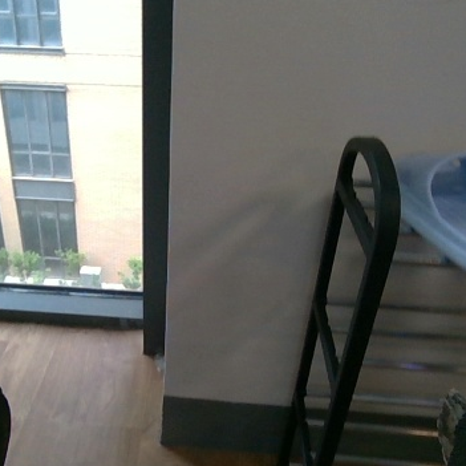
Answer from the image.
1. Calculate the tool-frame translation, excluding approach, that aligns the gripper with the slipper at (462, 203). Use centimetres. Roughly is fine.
To line the gripper up with the slipper at (462, 203) in its own frame, it should move 24 centimetres to the right and 9 centimetres down.
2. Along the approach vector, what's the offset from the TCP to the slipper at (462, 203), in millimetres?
About 354 millimetres.
